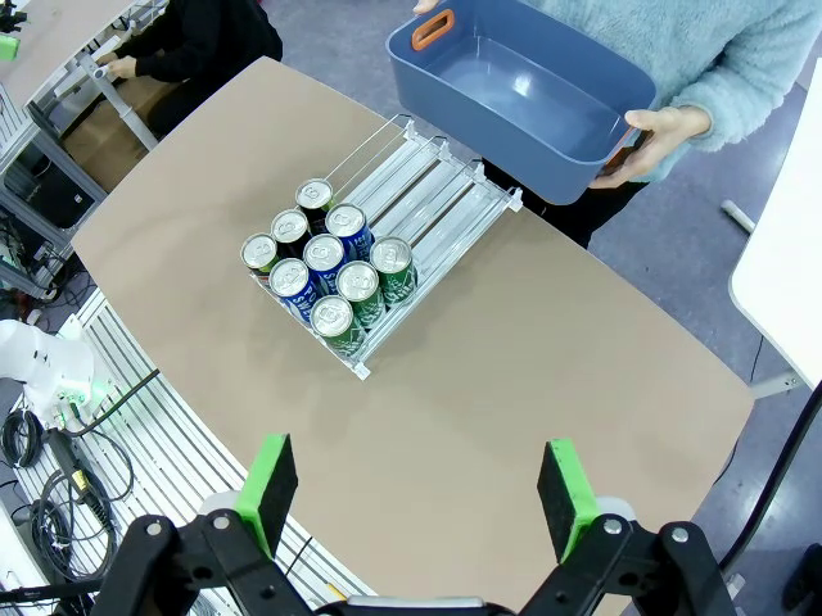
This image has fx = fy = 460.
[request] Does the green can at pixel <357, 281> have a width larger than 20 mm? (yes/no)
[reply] yes
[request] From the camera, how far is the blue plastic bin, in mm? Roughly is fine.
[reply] It's roughly 549 mm from the lens.
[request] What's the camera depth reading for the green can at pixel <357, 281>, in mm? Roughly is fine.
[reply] 553 mm.
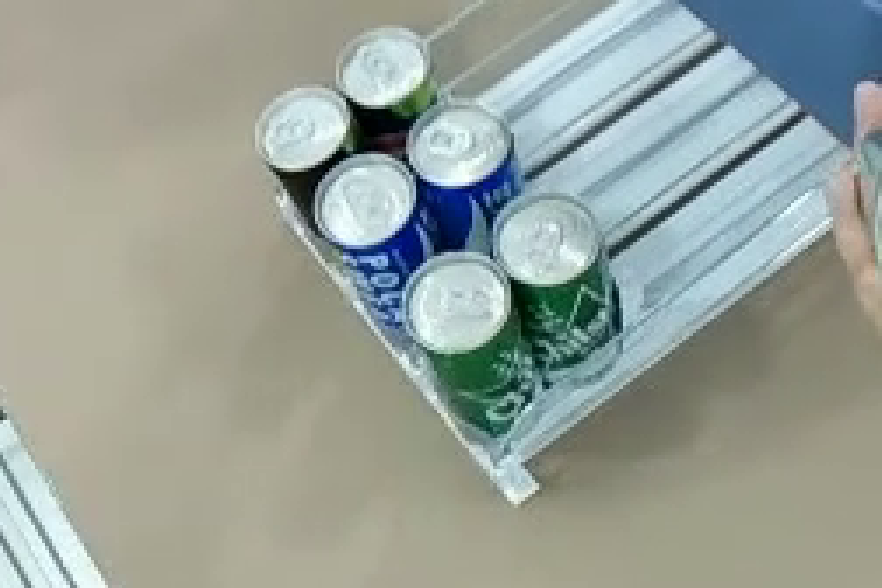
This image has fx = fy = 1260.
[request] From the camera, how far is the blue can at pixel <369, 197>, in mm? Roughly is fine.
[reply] It's roughly 607 mm from the lens.
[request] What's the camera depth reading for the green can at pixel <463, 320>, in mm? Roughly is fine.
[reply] 577 mm.
